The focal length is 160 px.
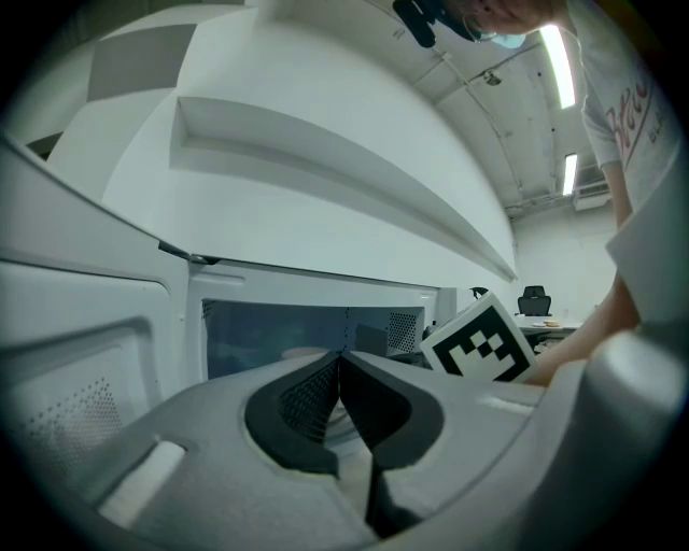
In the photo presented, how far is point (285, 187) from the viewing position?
0.491 m

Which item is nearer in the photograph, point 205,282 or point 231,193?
point 205,282

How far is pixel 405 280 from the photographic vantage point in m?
0.729

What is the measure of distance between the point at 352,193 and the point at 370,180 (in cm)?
10.9

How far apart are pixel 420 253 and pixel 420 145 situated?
1.962 feet

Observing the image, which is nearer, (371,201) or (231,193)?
(231,193)

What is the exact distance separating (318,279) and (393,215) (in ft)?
2.286

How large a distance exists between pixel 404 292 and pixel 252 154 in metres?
0.624

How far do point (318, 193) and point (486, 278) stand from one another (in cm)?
195.3

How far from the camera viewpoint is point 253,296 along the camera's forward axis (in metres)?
0.125

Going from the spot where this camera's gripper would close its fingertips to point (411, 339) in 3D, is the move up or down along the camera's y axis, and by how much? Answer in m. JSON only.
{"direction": "down", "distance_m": 0.060}

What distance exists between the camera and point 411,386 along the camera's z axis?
0.201ft

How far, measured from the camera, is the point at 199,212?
1.172 feet

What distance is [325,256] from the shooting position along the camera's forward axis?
54.0 cm

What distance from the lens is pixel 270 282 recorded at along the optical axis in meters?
0.132

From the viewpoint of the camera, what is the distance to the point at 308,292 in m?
0.149

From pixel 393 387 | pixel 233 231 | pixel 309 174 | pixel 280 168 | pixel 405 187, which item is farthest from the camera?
pixel 405 187

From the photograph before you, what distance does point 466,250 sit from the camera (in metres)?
1.182

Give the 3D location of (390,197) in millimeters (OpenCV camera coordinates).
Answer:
(236, -370, 737)

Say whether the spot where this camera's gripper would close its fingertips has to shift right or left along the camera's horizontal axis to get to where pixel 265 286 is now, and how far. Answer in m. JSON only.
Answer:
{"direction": "left", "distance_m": 0.073}

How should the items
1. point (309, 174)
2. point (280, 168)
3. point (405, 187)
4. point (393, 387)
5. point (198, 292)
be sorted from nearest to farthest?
1. point (393, 387)
2. point (198, 292)
3. point (280, 168)
4. point (309, 174)
5. point (405, 187)

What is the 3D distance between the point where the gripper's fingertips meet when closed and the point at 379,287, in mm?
97

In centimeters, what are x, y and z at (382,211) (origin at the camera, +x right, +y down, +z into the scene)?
(18.4, -27.9, 69.9)

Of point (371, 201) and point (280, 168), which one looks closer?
point (280, 168)

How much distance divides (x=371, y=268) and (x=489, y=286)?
1844 mm

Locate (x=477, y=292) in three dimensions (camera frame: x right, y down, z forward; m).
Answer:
(0.875, 0.128, 0.867)

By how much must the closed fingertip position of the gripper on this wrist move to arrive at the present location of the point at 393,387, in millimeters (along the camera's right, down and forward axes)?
(15, -1, -48)
